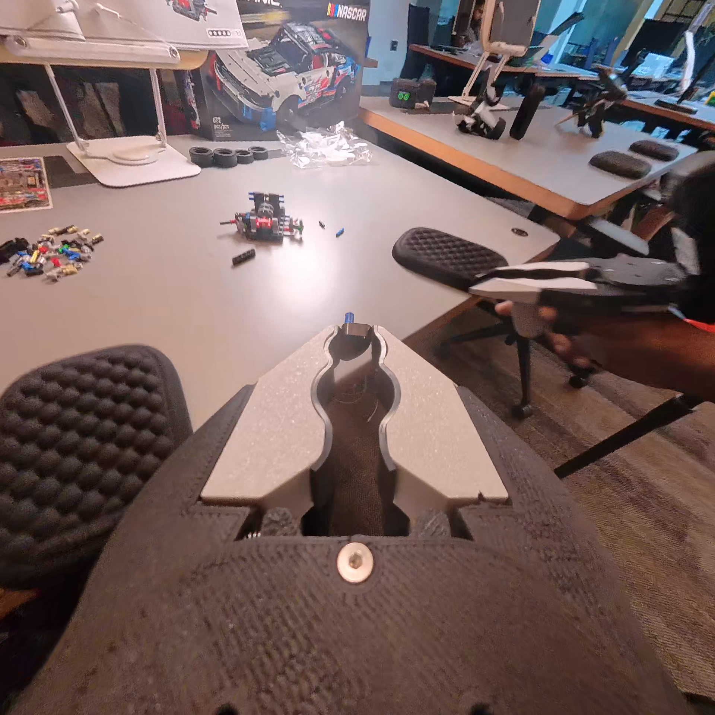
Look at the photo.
The z-distance from the camera to the set box located at (286, 77) is 0.676 m.
As the crow flies, the set box located at (286, 77) to the partly built lego assembly located at (265, 223) is 0.487 m.
Looking at the booklet stand located at (131, 158) and the partly built lego assembly located at (265, 223), the camera sits closer to the partly built lego assembly.
Measured in 3D, the distance from the surface at (181, 110) to the booklet stand located at (131, 158) is 0.290 m.
